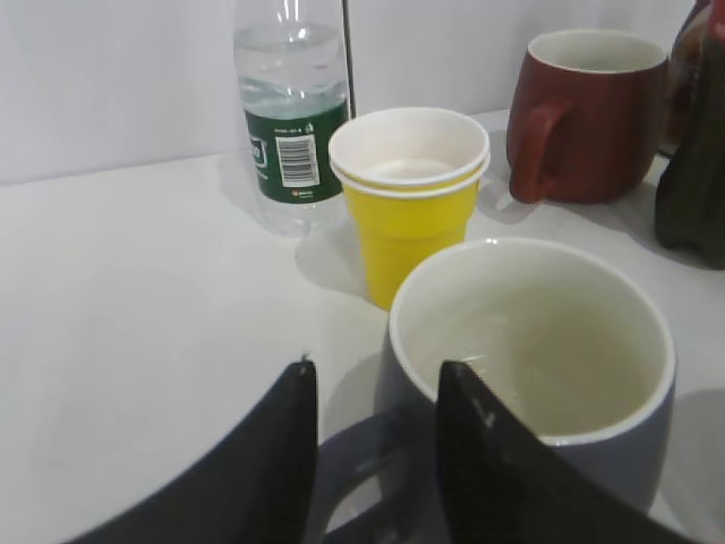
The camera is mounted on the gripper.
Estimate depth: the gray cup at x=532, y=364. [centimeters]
21.1 centimeters
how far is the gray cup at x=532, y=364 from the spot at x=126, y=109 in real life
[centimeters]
32.8 centimeters
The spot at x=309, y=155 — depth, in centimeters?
30.1 centimeters
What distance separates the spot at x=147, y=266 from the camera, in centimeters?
32.0 centimeters
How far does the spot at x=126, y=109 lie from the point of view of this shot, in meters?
0.395 meters
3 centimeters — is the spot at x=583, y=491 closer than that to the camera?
no
